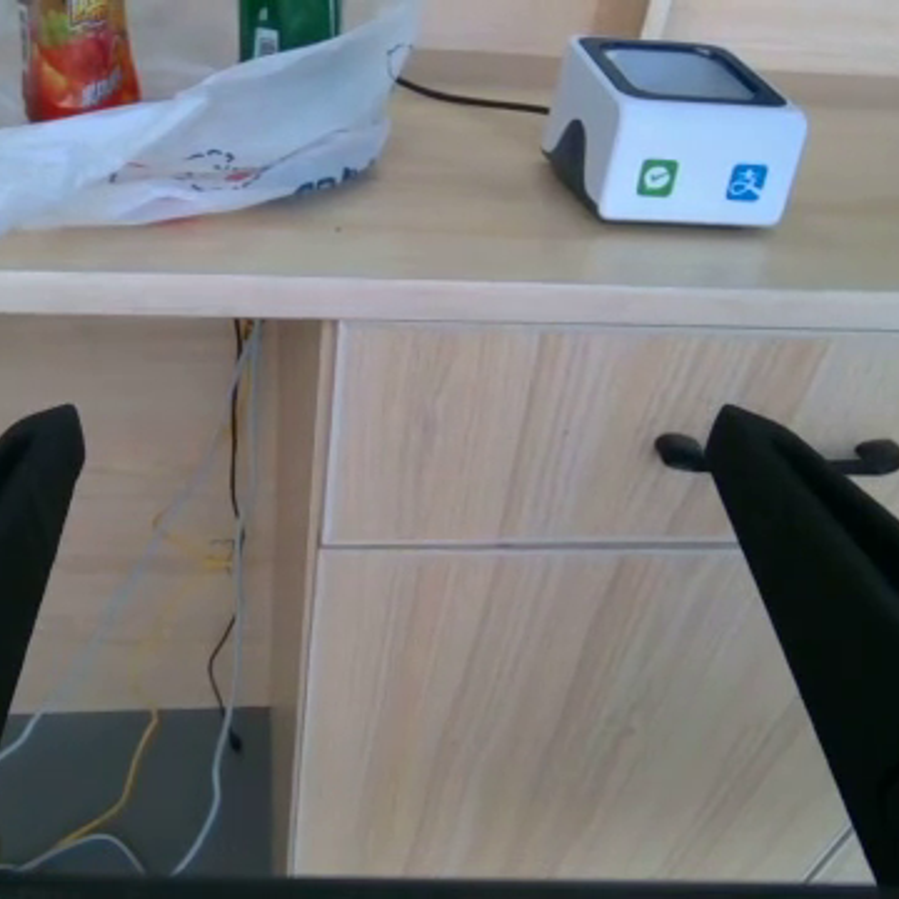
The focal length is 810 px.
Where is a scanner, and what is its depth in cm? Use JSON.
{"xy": [673, 131], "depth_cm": 37.4}
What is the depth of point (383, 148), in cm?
44.2
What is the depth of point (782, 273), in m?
0.361
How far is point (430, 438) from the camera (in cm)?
39.7
